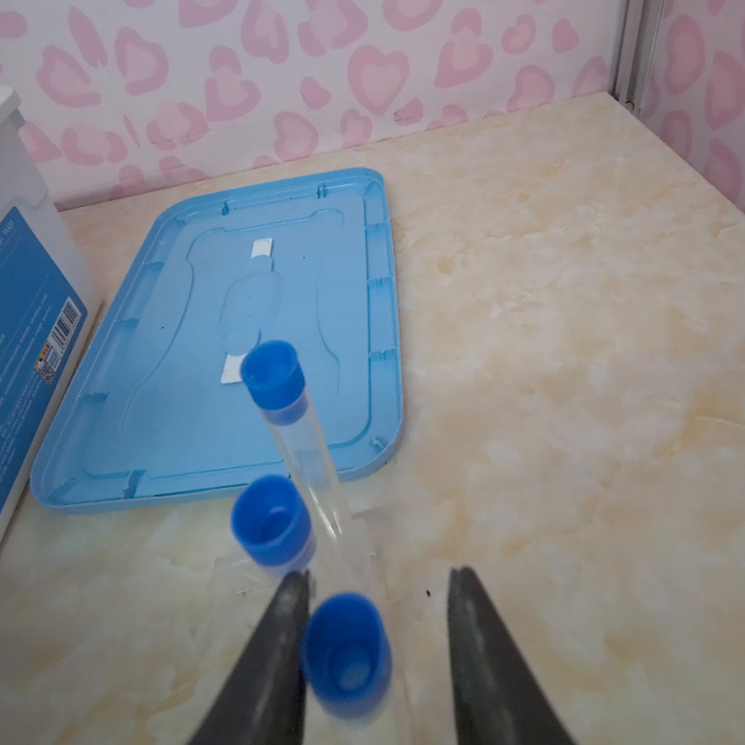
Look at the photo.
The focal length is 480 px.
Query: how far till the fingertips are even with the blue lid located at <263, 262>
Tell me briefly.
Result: Roughly 0.352 m ahead of the tips.
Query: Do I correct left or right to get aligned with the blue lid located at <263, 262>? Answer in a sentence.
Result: I'm going with left.
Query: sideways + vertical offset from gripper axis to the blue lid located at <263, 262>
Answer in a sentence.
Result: It's 0.098 m to the left and 0.064 m down in the gripper's frame.
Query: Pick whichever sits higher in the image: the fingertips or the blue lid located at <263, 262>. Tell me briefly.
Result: The blue lid located at <263, 262> is higher in the image.
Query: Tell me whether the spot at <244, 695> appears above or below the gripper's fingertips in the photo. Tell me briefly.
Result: In the photo, the spot at <244, 695> is below the gripper's fingertips.
